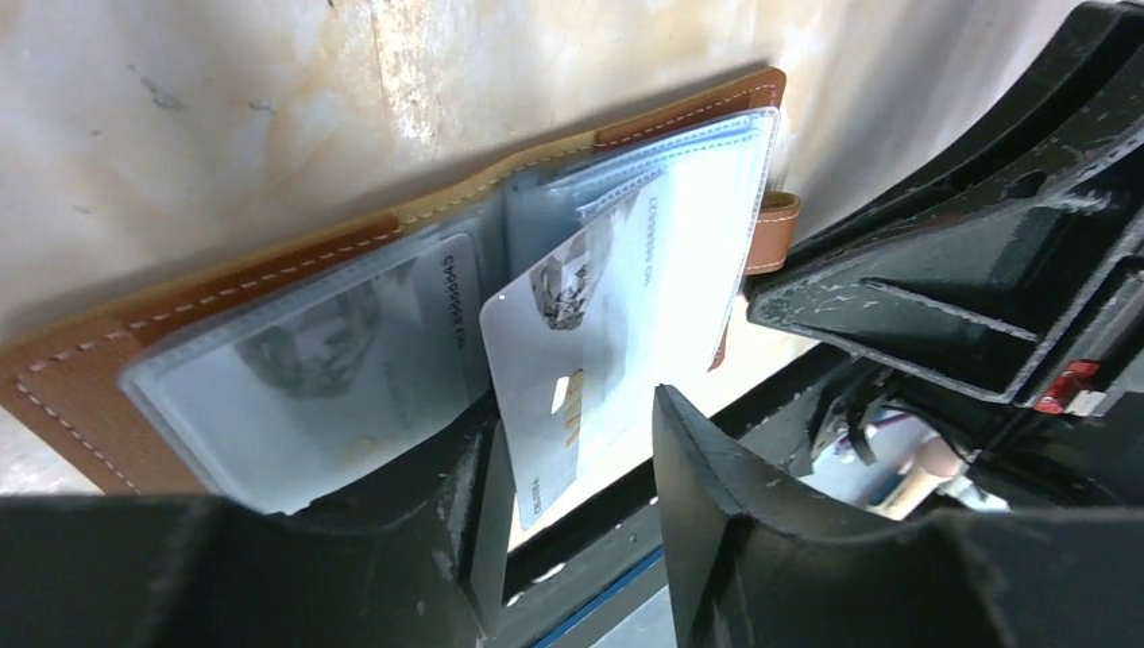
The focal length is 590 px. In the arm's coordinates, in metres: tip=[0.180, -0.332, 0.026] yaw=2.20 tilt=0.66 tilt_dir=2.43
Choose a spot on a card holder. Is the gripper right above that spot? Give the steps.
Card holder: at (61, 365)
Spot straight below the gripper: (575, 394)
Error right in the picture ≈ -0.084 m
Error up in the picture ≈ 0.053 m
Picture right, in the arm's axes = (cos(yaw), sin(yaw)) = (cos(2.20), sin(2.20)) = (-0.589, 0.808)
Picture up, in the arm's axes = (-sin(yaw), cos(yaw)) = (-0.808, -0.589)
Move = error right * picture right + error up * picture up = -0.084 * (-0.589, 0.808) + 0.053 * (-0.808, -0.589) = (0.007, -0.099) m
Goal = tip + move = (0.180, -0.332) + (0.007, -0.099) = (0.187, -0.431) m
Length of the move = sqrt(0.007^2 + (-0.099)^2) = 0.099 m
Lined up (within 0.02 m)? 0.099 >= 0.02, so no
